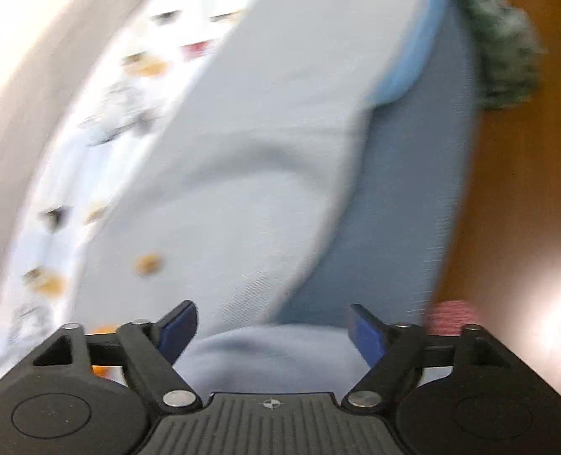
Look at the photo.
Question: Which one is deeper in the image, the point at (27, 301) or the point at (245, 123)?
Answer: The point at (27, 301)

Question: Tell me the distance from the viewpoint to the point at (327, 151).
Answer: Around 25.1cm

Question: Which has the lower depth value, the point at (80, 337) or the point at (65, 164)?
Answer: The point at (80, 337)

